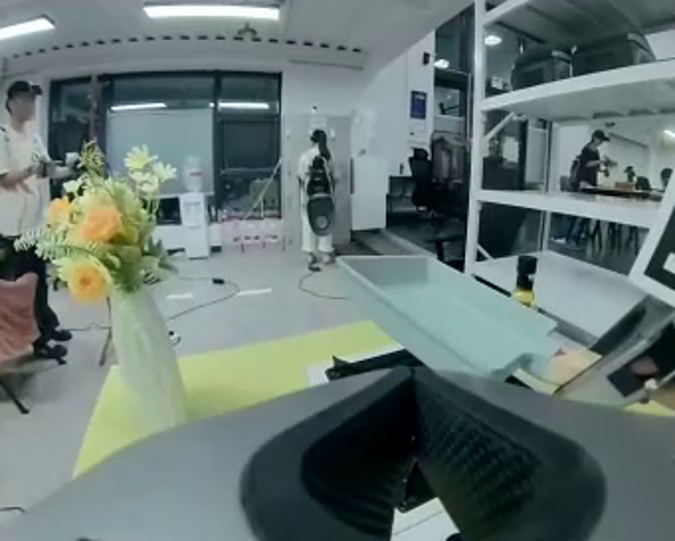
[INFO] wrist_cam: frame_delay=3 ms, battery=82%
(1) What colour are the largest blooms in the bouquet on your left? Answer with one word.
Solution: Orange
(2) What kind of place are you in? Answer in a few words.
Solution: An indoor workshop or office
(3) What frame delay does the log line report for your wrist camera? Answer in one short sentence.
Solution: The frame delay is 3 ms.
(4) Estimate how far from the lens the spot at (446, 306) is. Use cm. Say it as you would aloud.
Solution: Thirty-six centimetres.
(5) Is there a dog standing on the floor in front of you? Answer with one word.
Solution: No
